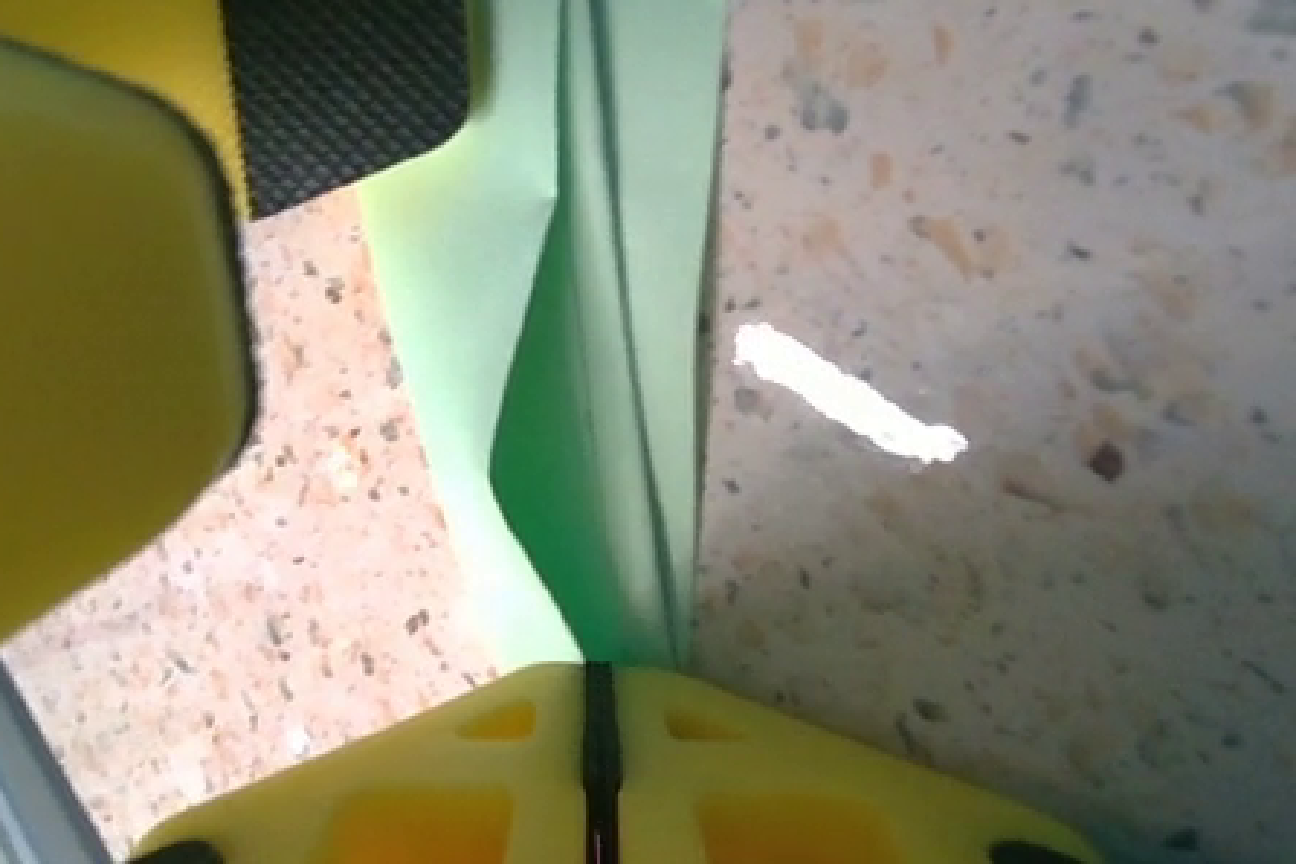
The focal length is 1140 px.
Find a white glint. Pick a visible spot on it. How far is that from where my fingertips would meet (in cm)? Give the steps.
Where the fingertips would meet: pixel (603, 723), depth ≈ 9.3 cm
White glint: pixel (772, 355), depth ≈ 8.0 cm
Ahead = object depth − fingertip depth = 8.0 − 9.3 = -1.3 cm
Right of the fingertips ≈ 1.2 cm
Down from the fingertips ≈ -3.1 cm
Distance = √(ahead² + right² + down²) = √((-1.3)² + 1.2² + (-3.1)²) = 3.6 cm
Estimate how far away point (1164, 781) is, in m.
0.064
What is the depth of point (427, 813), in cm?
7.0
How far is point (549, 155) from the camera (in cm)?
9.2
